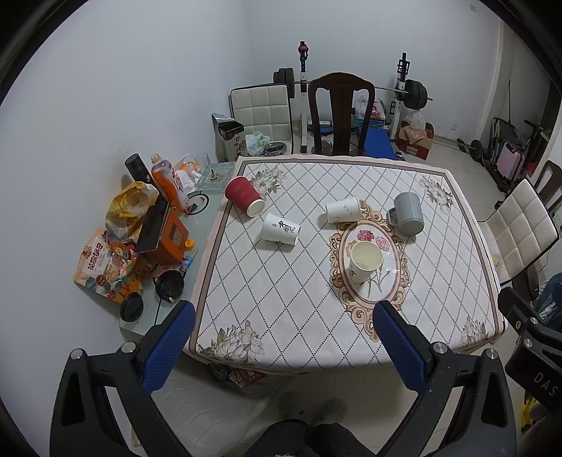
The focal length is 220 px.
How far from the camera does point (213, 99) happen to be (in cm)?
101.2

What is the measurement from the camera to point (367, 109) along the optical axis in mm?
1124

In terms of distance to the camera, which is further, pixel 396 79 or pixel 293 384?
pixel 396 79

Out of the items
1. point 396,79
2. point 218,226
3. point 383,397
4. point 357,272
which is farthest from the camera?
point 396,79

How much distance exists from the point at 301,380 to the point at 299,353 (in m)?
0.732

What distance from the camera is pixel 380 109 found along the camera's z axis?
170.6cm

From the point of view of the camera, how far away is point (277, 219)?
54.1cm

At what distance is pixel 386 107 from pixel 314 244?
7.582ft

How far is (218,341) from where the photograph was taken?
438mm

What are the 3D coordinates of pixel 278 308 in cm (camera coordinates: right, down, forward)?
(-0.8, 15.9, 47.4)

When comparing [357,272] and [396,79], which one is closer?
[357,272]

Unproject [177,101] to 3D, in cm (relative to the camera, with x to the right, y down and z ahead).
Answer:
(-44.5, -58.2, 70.4)

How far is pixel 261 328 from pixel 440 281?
1.559 ft

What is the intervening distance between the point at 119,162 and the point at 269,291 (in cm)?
58.1

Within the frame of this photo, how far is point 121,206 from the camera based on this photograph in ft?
1.531

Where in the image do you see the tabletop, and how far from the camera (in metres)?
[281, 281], 0.512 metres

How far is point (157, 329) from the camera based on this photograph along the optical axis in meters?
0.079

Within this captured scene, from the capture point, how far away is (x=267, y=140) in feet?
4.381
